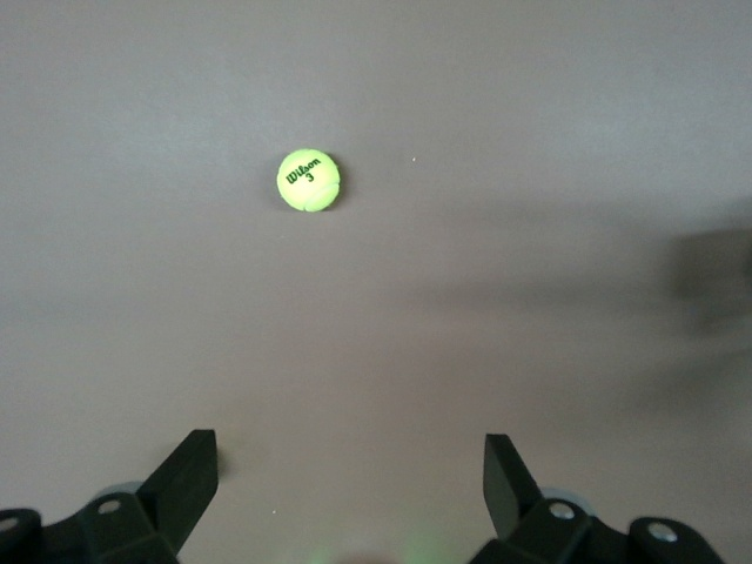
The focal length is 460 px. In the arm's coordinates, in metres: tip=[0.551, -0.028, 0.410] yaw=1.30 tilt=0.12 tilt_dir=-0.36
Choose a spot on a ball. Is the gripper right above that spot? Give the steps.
Ball: pixel (309, 175)
Spot straight below the gripper: (374, 267)
Gap right in the image: about -0.064 m
Gap up in the image: about 0.112 m
Image right, in the arm's axes = (cos(yaw), sin(yaw)) = (cos(1.30), sin(1.30)) = (0.267, 0.964)
Image up, in the arm's axes = (-sin(yaw), cos(yaw)) = (-0.964, 0.267)
Move = gap right * image right + gap up * image up = -0.064 * (0.267, 0.964) + 0.112 * (-0.964, 0.267) = (-0.125, -0.032) m
Target = tip + move = (0.551, -0.028) + (-0.125, -0.032) = (0.426, -0.060) m
Distance to move = sqrt((-0.125)^2 + (-0.032)^2) = 0.129 m
Lined up (within 0.02 m)? 0.129 >= 0.02, so no
